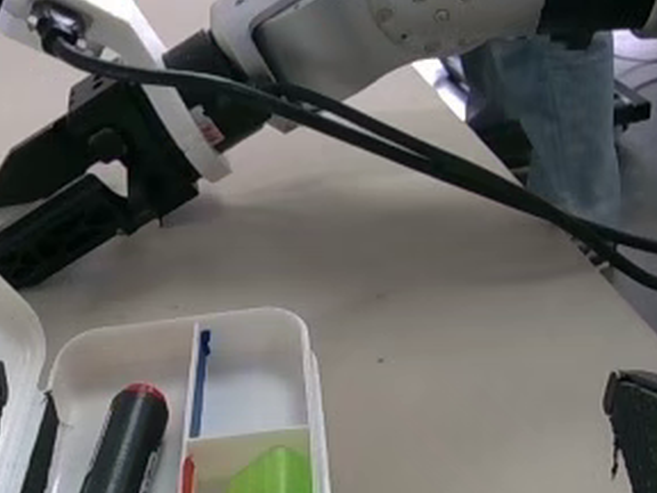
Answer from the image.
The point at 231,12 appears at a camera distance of 346 millimetres.
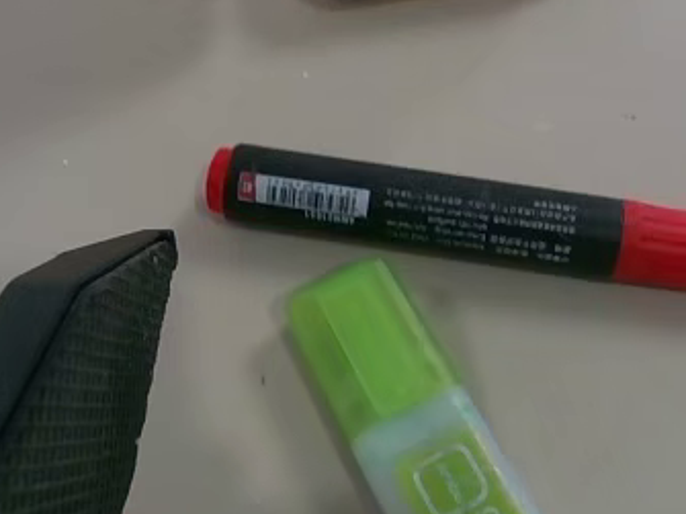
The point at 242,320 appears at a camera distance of 164 millimetres.
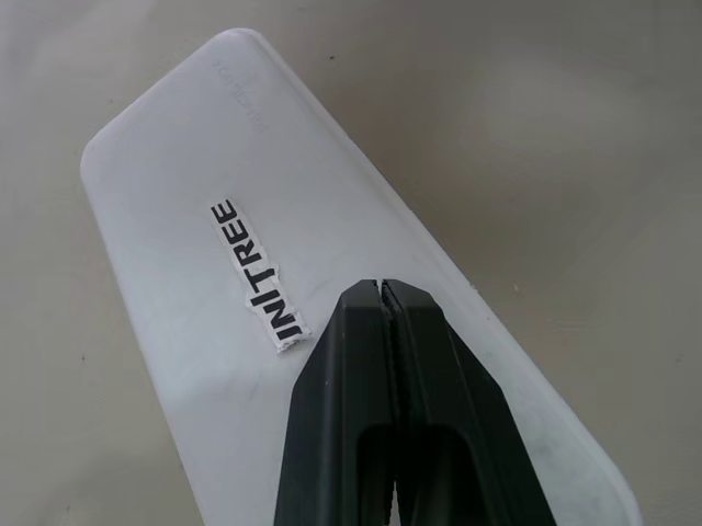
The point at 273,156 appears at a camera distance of 120 millimetres.
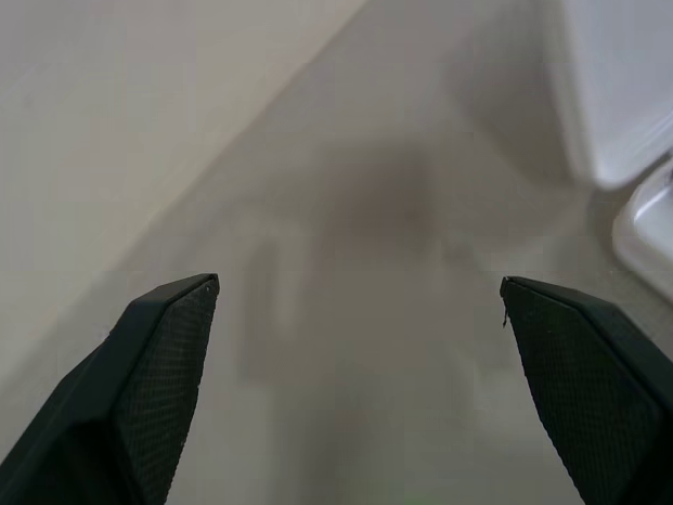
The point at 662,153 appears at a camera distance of 148 millimetres.
